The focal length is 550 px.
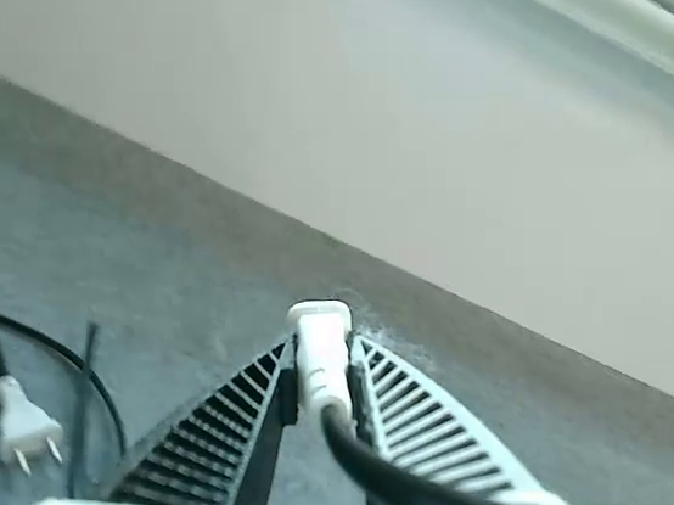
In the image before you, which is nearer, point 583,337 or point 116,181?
point 116,181

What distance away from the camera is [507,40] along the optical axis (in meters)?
0.417

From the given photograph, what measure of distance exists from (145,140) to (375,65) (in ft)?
0.715

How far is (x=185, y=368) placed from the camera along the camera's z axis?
0.313 m

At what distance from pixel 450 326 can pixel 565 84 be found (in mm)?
212

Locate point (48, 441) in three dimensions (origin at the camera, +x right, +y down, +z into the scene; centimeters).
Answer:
(-13.0, 8.5, 24.4)

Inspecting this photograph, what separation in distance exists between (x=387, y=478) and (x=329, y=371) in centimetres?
3.6

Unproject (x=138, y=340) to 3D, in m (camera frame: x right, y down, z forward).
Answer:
(-0.115, 0.051, 0.315)

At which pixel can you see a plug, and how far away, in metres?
[319,330], 0.124 metres

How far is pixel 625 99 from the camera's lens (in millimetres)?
414

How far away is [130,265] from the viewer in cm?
36.3

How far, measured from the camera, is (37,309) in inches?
11.87

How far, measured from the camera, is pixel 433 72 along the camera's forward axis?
17.23 inches

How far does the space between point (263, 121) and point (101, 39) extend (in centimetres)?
15.0

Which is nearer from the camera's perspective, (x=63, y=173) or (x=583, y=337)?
(x=63, y=173)

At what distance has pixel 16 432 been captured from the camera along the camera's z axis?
0.766 feet

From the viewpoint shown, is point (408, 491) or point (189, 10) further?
point (189, 10)

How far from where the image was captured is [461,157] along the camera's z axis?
464 millimetres
